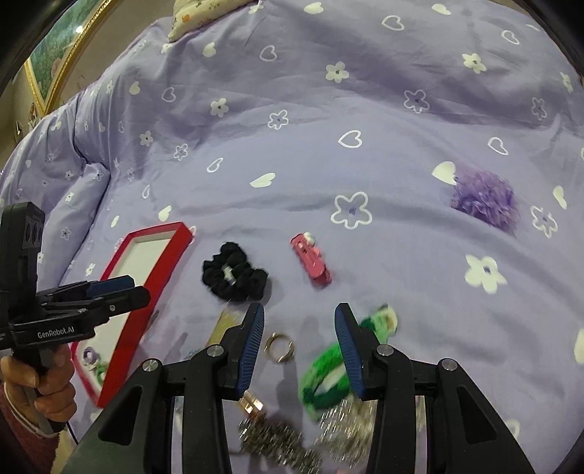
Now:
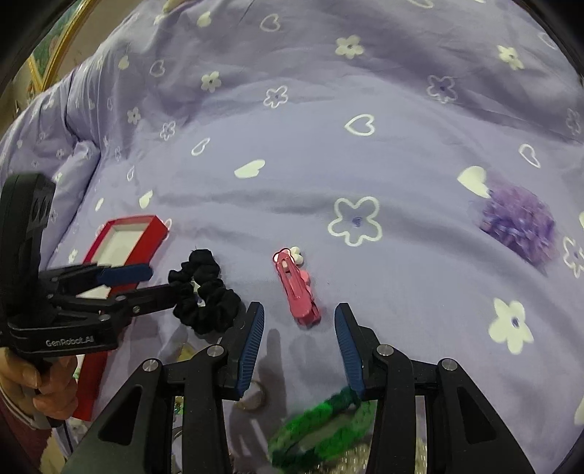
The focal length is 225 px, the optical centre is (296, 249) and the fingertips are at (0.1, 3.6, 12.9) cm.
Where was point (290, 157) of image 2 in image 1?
[295, 169]
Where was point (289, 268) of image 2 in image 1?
[305, 247]
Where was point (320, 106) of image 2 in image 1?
[316, 126]
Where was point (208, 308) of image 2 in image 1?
[243, 279]
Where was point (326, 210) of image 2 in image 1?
[329, 205]
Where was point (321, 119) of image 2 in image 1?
[318, 137]
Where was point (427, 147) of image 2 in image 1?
[405, 151]
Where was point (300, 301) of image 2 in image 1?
[315, 270]
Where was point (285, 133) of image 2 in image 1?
[289, 150]
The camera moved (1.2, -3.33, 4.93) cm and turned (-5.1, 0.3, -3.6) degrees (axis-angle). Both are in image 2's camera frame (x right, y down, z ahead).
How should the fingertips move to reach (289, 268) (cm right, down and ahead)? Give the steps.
In image 1: (305, 247)
Lens distortion: small
With the camera's turn undone = (305, 247) rotated by (5.1, -0.3, 3.6) degrees = (305, 227)
Parallax in y = 227 - 268 = -41 px
Pixels from centre = 227 - 249 = -22 px
Depth = (focal length * move down - pixels from centre * move ahead) / parallax = (225 * (-3.33) - (-22) * 4.93) / (-41) = (-749.25 - (-108.46)) / (-41) = -640.79 / (-41) = 15.6 cm
Right of the camera = (x - centre x) * depth / focal length = (289 - 296) * 15.6 / 225 = -0.5 cm
Down from the camera = (y - centre y) * depth / focal length = (268 - 249) * 15.6 / 225 = 1.3 cm
Offset = (right, down, depth) - fingertips = (-0.5, 1.3, 15.6) - (0.1, 3.6, 12.9) = (-0.6, -2.3, 2.7) cm
If I closed now, would that point be between the fingertips? no
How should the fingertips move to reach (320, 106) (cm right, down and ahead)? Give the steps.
In image 1: (316, 126)
Lens distortion: too large to triangulate
Depth: about 25.7 cm
Right of the camera: about 3.2 cm
Down from the camera: about -19.4 cm
Offset = (right, down, depth) - fingertips = (3.2, -19.4, 25.7) - (0.1, 3.6, 12.9) = (3.1, -23.0, 12.8) cm
If I closed now, would that point be between the fingertips? no
